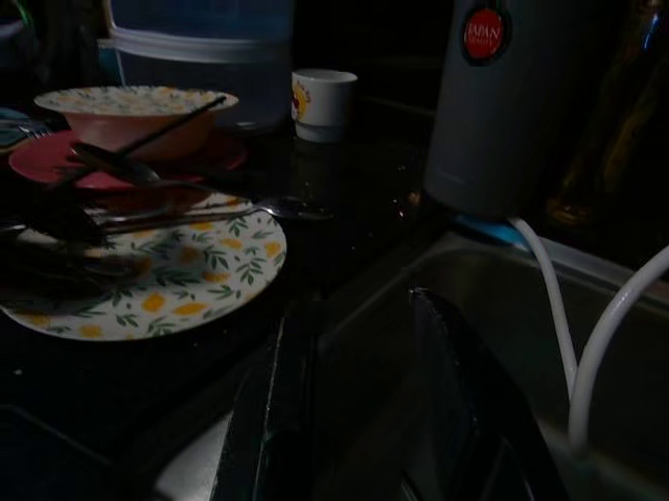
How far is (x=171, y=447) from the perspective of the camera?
21.3 centimetres

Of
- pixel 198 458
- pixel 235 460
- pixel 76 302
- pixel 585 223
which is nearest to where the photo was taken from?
pixel 235 460

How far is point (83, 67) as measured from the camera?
1.901ft

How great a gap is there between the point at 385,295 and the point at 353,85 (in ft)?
1.019

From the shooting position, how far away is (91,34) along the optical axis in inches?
22.46

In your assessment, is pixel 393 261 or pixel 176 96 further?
pixel 176 96

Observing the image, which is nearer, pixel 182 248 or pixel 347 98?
pixel 182 248

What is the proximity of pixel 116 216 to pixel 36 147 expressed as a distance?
0.143 metres

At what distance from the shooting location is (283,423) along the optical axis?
67 mm

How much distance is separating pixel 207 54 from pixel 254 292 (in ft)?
1.068

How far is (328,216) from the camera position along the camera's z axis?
0.393 metres

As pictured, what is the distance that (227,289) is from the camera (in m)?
0.286

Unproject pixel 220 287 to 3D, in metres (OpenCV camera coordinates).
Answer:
(-0.076, 0.032, 0.288)

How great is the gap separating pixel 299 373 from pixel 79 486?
15.7 cm

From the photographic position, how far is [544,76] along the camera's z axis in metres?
0.341

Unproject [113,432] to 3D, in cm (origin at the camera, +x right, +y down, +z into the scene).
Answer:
(-10.1, 8.9, 19.4)

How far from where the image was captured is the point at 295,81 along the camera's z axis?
54.6cm
